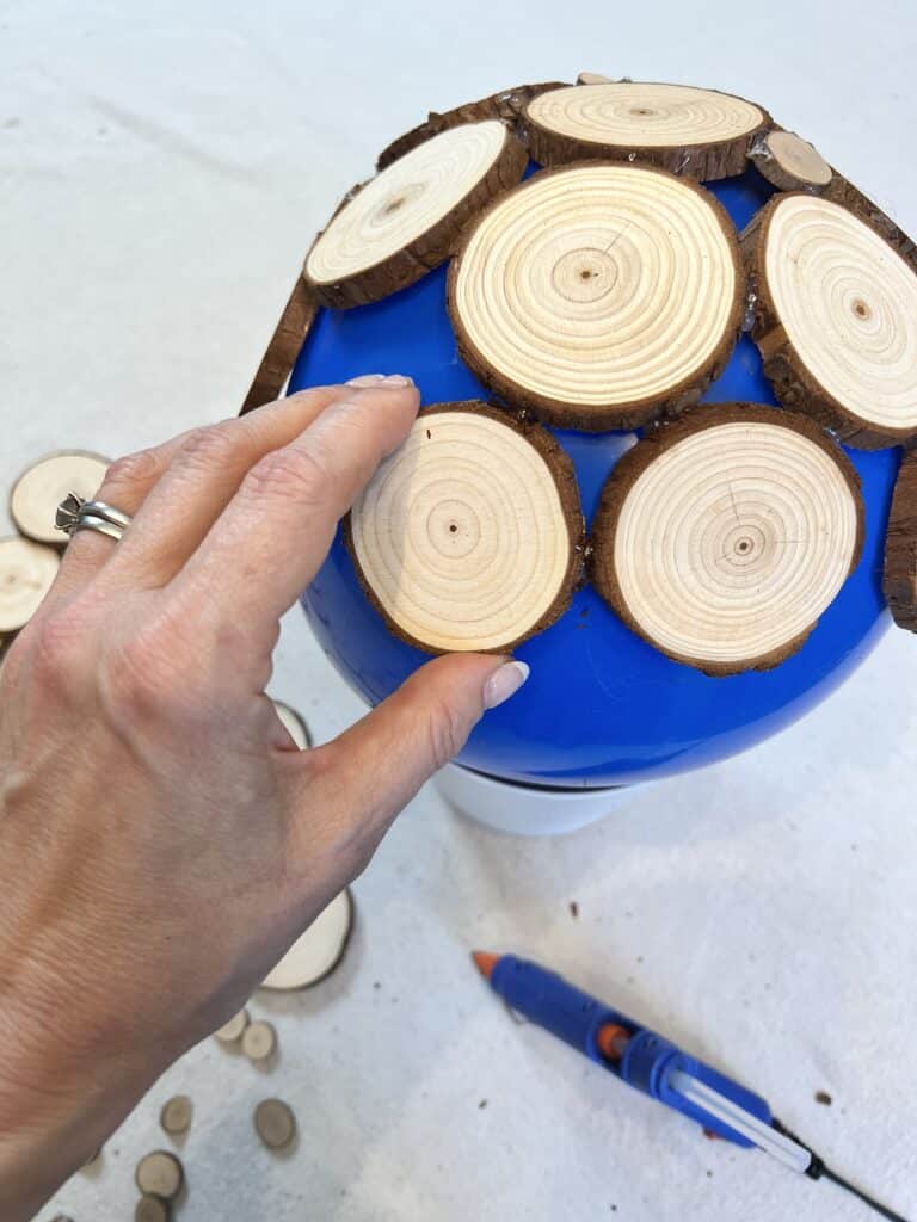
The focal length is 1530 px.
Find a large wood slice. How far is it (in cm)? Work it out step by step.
Position in the image: (598, 295)
Edges: (451, 314), (743, 275)
Size in the image = √((743 − 451)² + (314 − 275)²) = 295 px
Real size ≈ 7.9 cm
Distance from the camera = focal length × real size ÷ size in the image = 1530 × 7.9 ÷ 295 = 41.0 cm
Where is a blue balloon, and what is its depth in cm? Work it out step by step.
Position in the image: (589, 646)
Edges: (305, 347), (769, 733)
Size in the image = √((769 − 305)² + (733 − 347)²) = 604 px
Real size ≈ 18.0 cm
Distance from the camera = focal length × real size ÷ size in the image = 1530 × 18.0 ÷ 604 = 45.6 cm
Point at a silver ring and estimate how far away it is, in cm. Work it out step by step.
Position in the image: (91, 517)
Edges: (57, 511), (130, 523)
Size in the image = √((130 − 57)² + (523 − 511)²) = 74 px
Real size ≈ 2.1 cm
Distance from the camera = focal length × real size ÷ size in the image = 1530 × 2.1 ÷ 74 = 43.4 cm
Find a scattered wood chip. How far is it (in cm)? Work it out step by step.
Position in the image: (315, 949)
Edges: (281, 988), (352, 901)
Size in the image = √((352 − 281)² + (988 − 901)²) = 112 px
Real size ≈ 4.8 cm
Distance from the camera = focal length × real size ÷ size in the image = 1530 × 4.8 ÷ 112 = 65.6 cm
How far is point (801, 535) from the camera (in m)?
0.42
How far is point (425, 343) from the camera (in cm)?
43.6
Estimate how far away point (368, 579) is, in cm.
43.7
